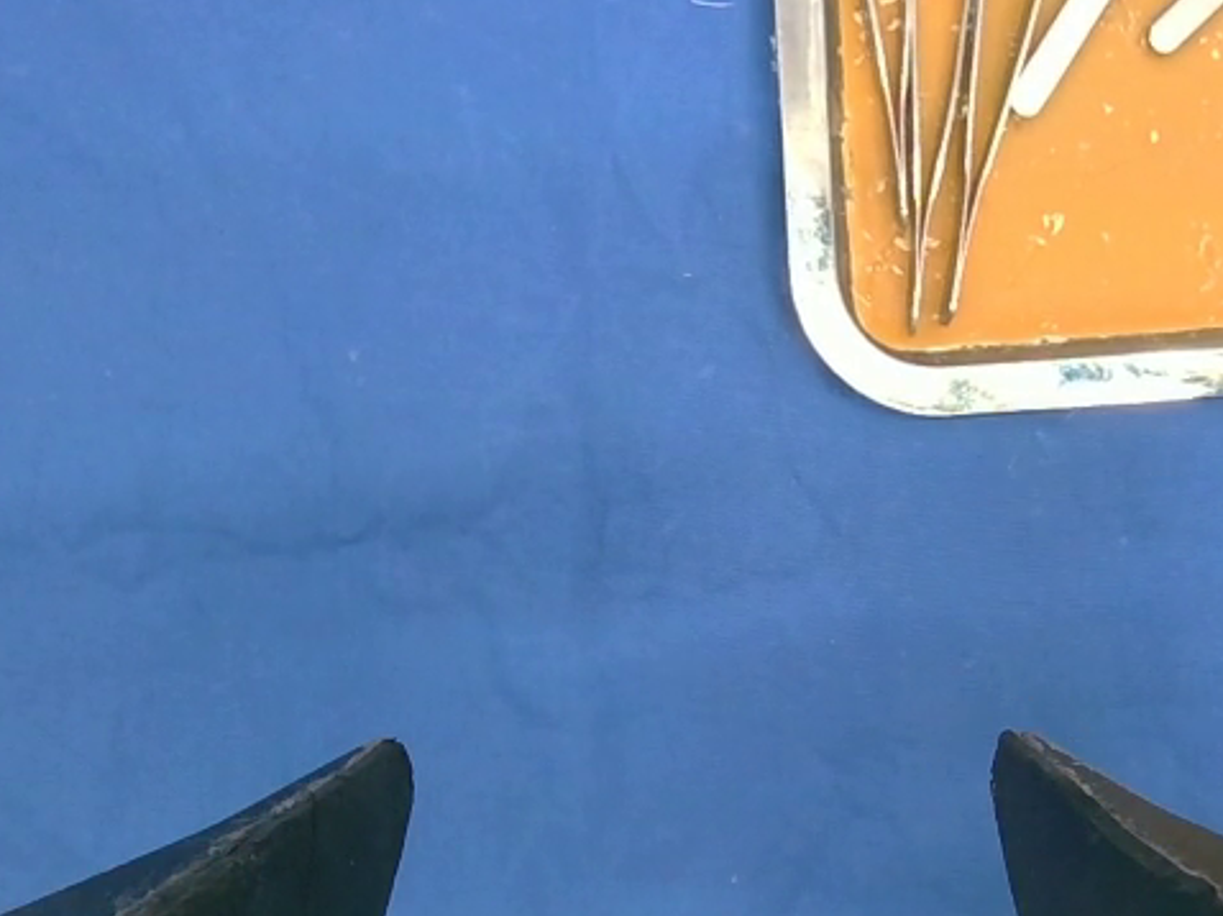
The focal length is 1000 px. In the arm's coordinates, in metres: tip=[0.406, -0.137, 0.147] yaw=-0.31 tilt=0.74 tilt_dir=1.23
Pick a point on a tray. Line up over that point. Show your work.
Tray: at (1075, 374)
Going straight down, the gripper lands at: (709, 629)
Offset right in the picture ≈ 0.095 m
Offset up in the picture ≈ 0.068 m
Picture right, in the arm's axes = (cos(yaw), sin(yaw)) = (cos(-0.31), sin(-0.31)) = (0.952, -0.305)
Picture up, in the arm's axes = (-sin(yaw), cos(yaw)) = (0.305, 0.952)
Move = offset right * picture right + offset up * picture up = 0.095 * (0.952, -0.305) + 0.068 * (0.305, 0.952) = (0.111, 0.036) m
Goal = tip + move = (0.406, -0.137) + (0.111, 0.036) = (0.517, -0.101) m
Distance to move = sqrt(0.111^2 + 0.036^2) = 0.117 m
Lined up before the move (within 0.02 m)? 0.117 >= 0.02, so no
